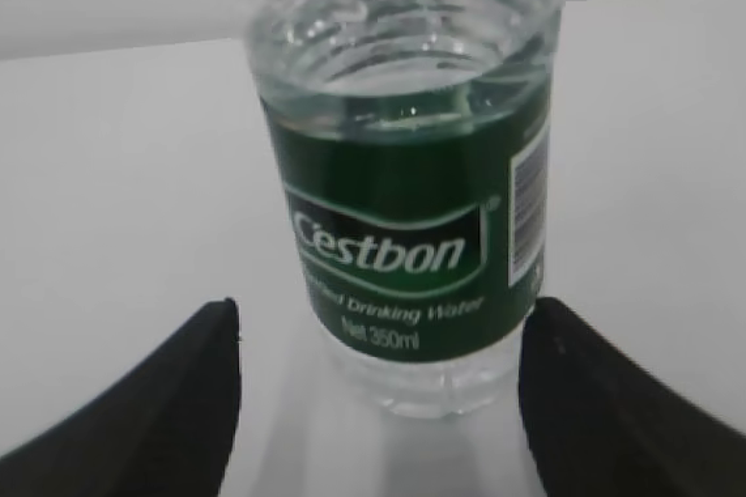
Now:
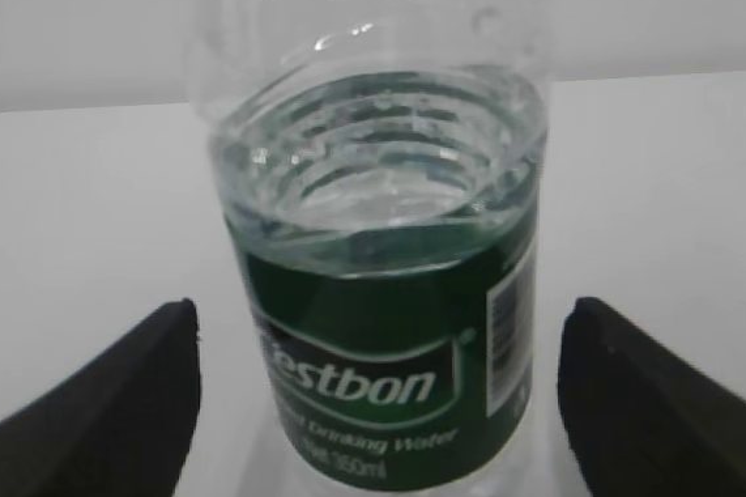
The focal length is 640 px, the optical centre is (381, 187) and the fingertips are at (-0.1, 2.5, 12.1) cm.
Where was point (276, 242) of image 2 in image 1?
[310, 113]
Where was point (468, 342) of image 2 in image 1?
[494, 208]
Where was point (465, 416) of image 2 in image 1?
[491, 284]
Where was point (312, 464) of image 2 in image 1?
[350, 345]
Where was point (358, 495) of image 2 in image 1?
[393, 370]
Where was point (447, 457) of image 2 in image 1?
[474, 325]
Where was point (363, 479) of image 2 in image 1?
[398, 352]
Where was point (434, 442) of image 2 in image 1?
[463, 310]
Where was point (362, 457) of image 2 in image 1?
[398, 329]
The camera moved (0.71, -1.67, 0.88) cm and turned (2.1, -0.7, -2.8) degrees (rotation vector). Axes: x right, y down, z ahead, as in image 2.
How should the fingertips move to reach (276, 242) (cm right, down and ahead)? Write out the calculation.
Match in image 1: (310, 113)
Lens distortion: small
With the camera's turn undone = (310, 113) rotated by (-2.1, 0.7, 2.8) degrees = (321, 134)
Parallax in y = 134 - 242 = -108 px
Pixels from centre = 134 - 187 = -53 px
Depth = (focal length * move down - pixels from centre * move ahead) / parallax = (640 * (-1.67) - (-53) * 0.88) / (-108) = (-1068.8 - (-46.64)) / (-108) = -1022.16 / (-108) = 9.5 cm
Right of the camera = (x - centre x) * depth / focal length = (276 - 381) * 9.5 / 640 = -1.6 cm
Down from the camera = (y - centre y) * depth / focal length = (242 - 187) * 9.5 / 640 = 0.8 cm
Offset = (right, down, depth) - fingertips = (-1.6, 0.8, 9.5) - (-0.1, 2.5, 12.1) = (-1.5, -1.7, -2.6) cm
Between the fingers? no
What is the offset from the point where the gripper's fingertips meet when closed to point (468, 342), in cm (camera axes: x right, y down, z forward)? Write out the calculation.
Match in image 1: (494, 208)
Lens distortion: small
With the camera's turn undone = (494, 208) rotated by (-2.1, 0.7, 2.8) degrees = (501, 237)
Parallax in y = 237 - 342 = -105 px
Pixels from centre = 237 - 187 = 50 px
Depth = (focal length * move down - pixels from centre * move ahead) / parallax = (640 * (-1.67) - 50 * 0.88) / (-105) = (-1068.8 - 44) / (-105) = -1112.8 / (-105) = 10.6 cm
Right of the camera = (x - centre x) * depth / focal length = (468 - 381) * 10.6 / 640 = 1.4 cm
Down from the camera = (y - centre y) * depth / focal length = (342 - 187) * 10.6 / 640 = 2.6 cm
Offset = (right, down, depth) - fingertips = (1.4, 2.6, 10.6) - (-0.1, 2.5, 12.1) = (1.5, 0.1, -1.5) cm
Between the fingers? yes
